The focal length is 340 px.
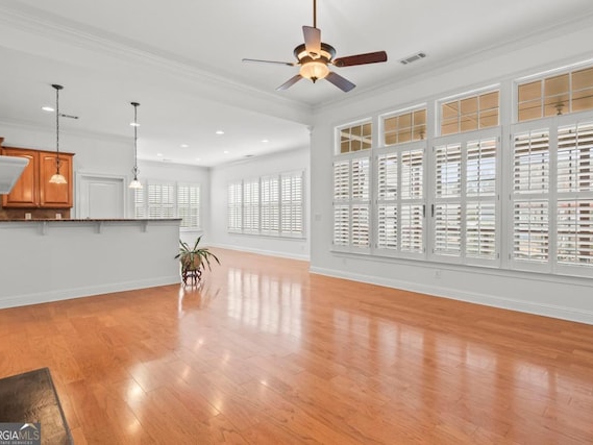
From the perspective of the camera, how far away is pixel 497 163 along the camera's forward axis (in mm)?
4224

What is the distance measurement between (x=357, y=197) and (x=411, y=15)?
2945 millimetres

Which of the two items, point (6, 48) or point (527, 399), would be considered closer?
point (527, 399)

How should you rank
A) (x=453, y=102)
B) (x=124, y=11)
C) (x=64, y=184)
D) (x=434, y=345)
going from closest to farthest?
(x=434, y=345) < (x=124, y=11) < (x=453, y=102) < (x=64, y=184)

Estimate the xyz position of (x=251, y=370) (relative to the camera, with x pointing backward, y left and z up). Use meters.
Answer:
(-2.53, 0.33, -1.11)

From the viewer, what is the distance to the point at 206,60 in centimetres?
477

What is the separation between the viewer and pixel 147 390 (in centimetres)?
226

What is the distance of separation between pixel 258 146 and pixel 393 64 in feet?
15.9

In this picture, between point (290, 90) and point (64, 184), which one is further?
point (64, 184)

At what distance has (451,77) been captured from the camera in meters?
4.71

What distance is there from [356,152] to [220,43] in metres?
2.83

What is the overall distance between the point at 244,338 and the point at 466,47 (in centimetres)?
451

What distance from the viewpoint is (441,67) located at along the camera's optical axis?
4783 mm

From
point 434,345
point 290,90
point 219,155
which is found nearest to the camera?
point 434,345

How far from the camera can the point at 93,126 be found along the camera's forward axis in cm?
731

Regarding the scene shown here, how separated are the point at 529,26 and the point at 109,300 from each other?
250 inches

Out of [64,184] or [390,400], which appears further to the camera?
[64,184]

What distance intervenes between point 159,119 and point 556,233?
6.75 metres

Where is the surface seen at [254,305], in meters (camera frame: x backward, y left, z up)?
(-4.36, 0.54, -1.08)

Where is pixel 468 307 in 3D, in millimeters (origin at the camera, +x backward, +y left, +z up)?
(-4225, -2207, -1095)

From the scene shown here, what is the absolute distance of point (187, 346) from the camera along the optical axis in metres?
3.02

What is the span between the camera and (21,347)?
3.04 metres

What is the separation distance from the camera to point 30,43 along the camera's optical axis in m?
3.83
